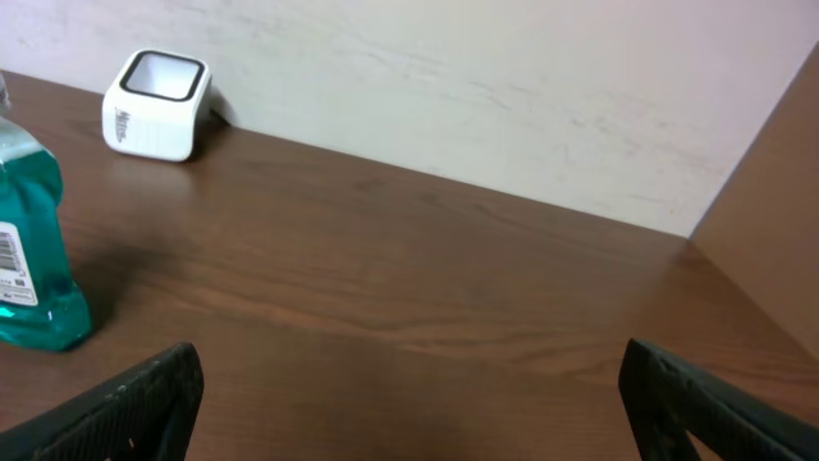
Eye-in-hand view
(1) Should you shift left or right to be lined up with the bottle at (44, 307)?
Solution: Left
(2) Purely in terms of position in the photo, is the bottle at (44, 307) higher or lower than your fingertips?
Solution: Higher
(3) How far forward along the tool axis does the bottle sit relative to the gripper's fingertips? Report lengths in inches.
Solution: 4.4 inches
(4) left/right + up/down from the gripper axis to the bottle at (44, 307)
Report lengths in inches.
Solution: 7.7 inches to the left, 2.4 inches down
